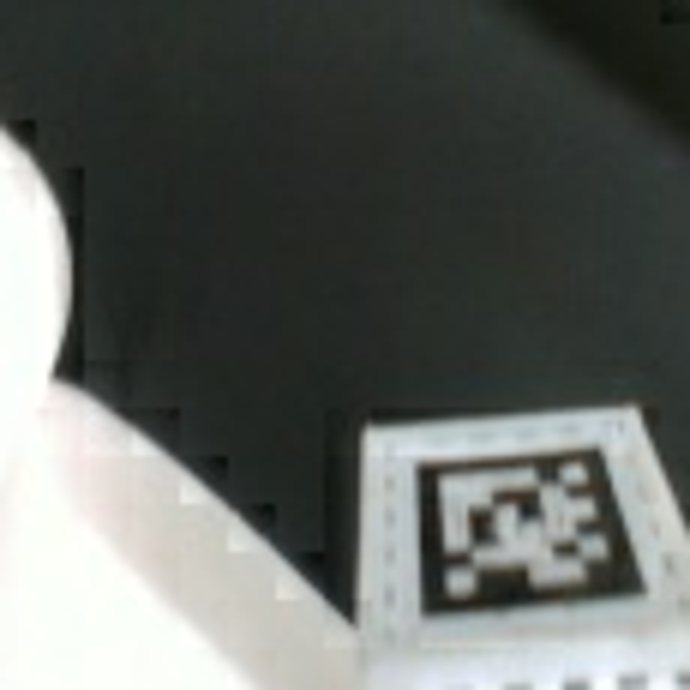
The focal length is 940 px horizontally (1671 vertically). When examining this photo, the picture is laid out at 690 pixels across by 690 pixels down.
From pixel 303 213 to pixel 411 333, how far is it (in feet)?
0.097

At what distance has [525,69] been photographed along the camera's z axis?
0.706 feet

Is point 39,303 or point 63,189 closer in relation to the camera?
point 39,303

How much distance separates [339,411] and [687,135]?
9.2 centimetres

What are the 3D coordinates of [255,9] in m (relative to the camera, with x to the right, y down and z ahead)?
(-0.019, -0.040, 0.207)

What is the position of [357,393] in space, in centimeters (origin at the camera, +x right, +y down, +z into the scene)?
(0.3, 0.6, 22.2)

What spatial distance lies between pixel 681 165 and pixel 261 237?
0.101 meters

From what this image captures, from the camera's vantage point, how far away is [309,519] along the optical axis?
22.5 cm

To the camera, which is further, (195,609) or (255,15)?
(255,15)

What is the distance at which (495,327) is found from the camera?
0.733 ft

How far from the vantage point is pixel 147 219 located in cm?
21.0

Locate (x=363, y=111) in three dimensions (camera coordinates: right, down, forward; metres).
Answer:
(0.004, -0.029, 0.212)

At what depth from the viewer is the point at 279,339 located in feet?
0.714

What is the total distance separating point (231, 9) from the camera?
206 mm

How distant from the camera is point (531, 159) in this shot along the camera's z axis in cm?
21.8

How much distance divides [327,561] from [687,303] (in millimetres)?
96

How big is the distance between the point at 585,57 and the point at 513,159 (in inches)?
0.85

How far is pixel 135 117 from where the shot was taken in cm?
20.7

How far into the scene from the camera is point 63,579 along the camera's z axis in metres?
0.122
